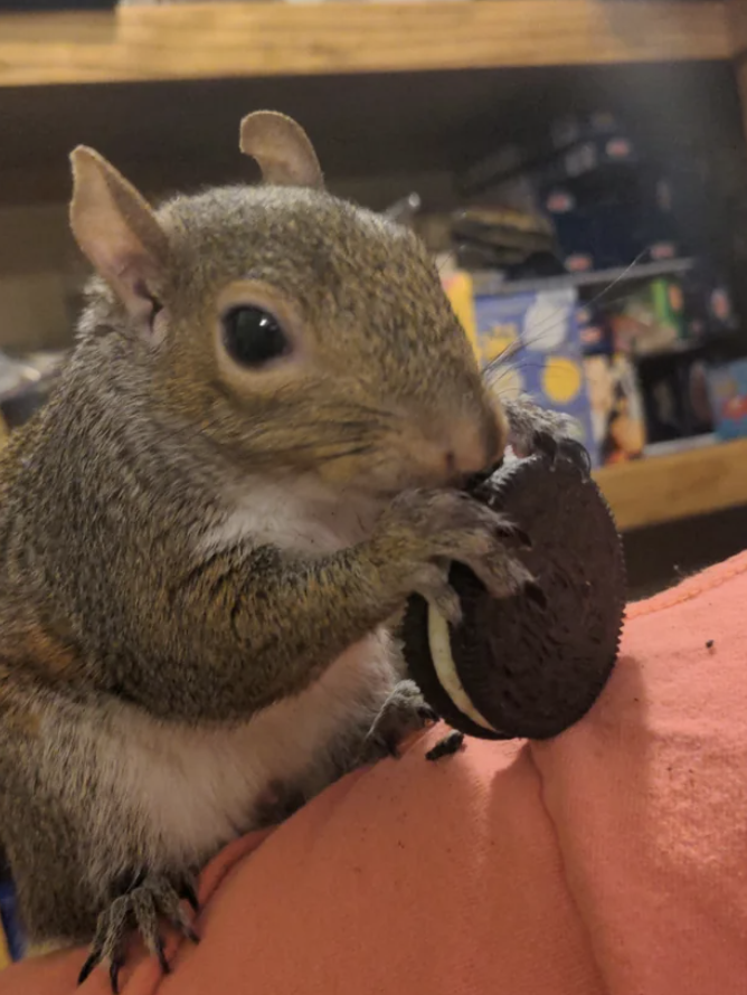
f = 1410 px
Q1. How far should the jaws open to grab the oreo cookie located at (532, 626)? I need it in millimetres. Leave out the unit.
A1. 42

